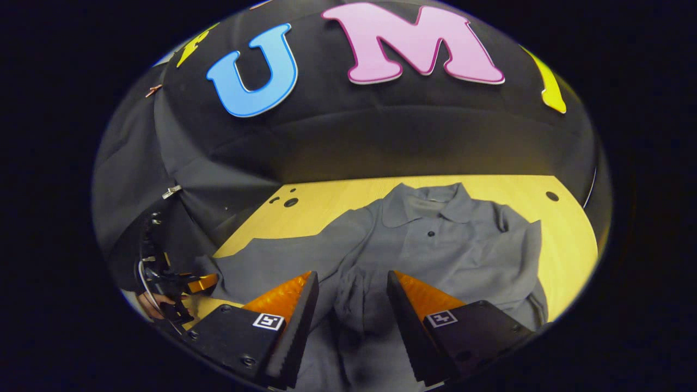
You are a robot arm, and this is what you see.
### What's farther from the viewpoint: the spot at pixel (x=329, y=207) or the spot at pixel (x=462, y=191)?
spot at pixel (x=329, y=207)

### Distance of the spot at pixel (x=252, y=187) from the lens, in centimetres?
62.2

### Which one is less deep in the scene, the spot at pixel (x=327, y=242) or the spot at pixel (x=482, y=277)?
spot at pixel (x=482, y=277)

### Q: distance between the spot at pixel (x=252, y=187) and the spot at pixel (x=482, y=277), in centimetres?
76.7

### Depth to the spot at pixel (x=496, y=195), please. Answer in centimetres.
36.7

### If you stretched a string from the spot at pixel (x=487, y=159) straight to the spot at pixel (x=327, y=242), how long would it be, in centimetres?
54.2

### distance from the spot at pixel (x=496, y=195) to the spot at pixel (x=462, y=191), in centimetres?
12.0

